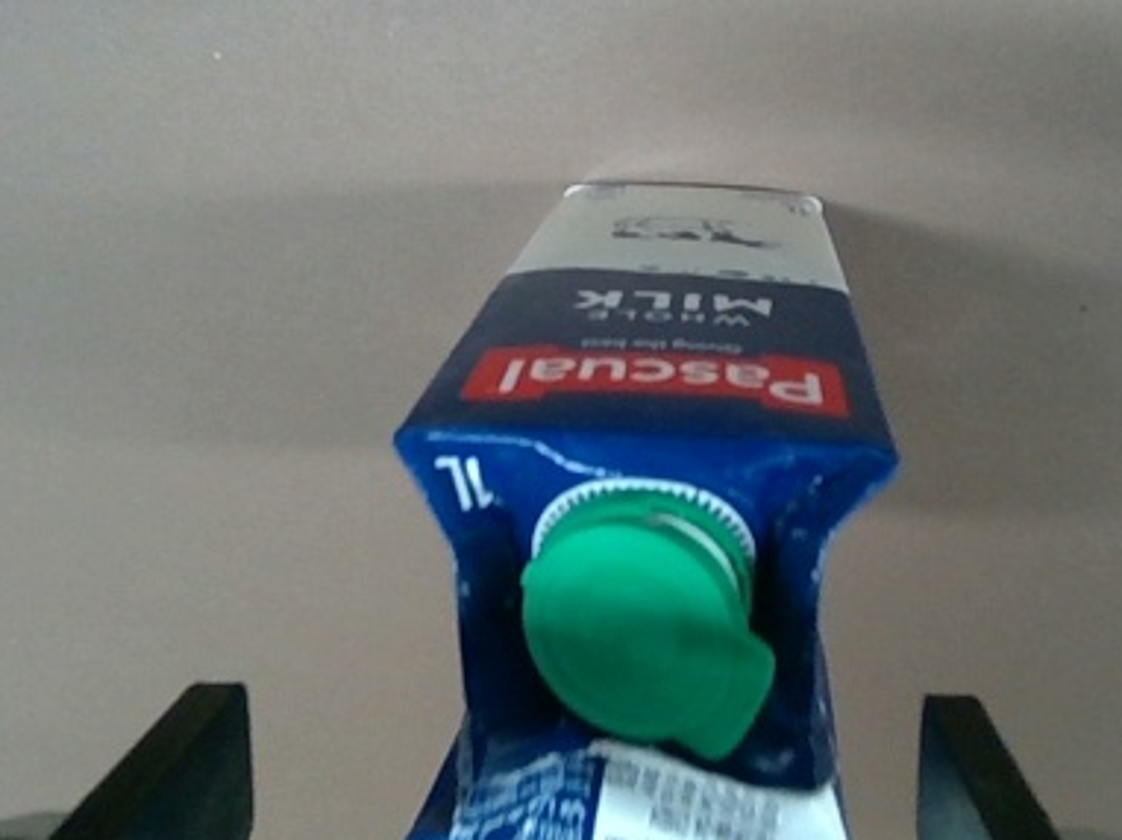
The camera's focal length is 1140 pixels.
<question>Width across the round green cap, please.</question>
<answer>The round green cap: about 2.9 centimeters.</answer>
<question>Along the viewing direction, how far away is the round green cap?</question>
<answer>It's 14.6 centimeters away.</answer>
